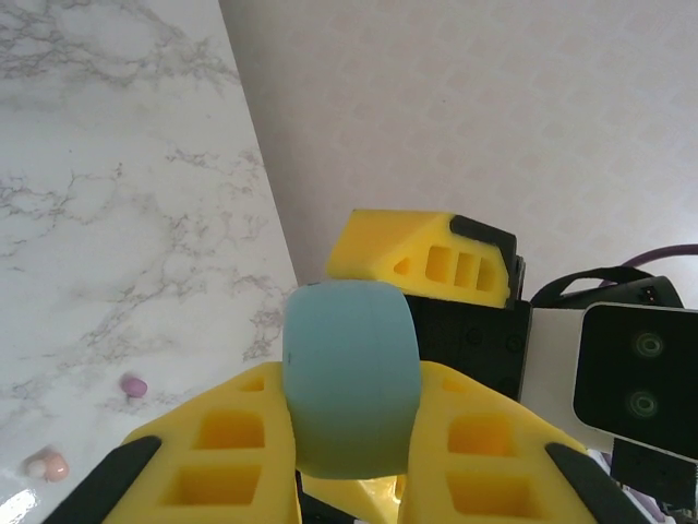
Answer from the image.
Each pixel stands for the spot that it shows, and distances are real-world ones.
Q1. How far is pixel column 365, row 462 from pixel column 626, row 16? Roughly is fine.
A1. about 652 mm

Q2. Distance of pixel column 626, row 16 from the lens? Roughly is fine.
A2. about 519 mm

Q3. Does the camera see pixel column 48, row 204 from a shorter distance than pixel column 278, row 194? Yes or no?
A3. yes

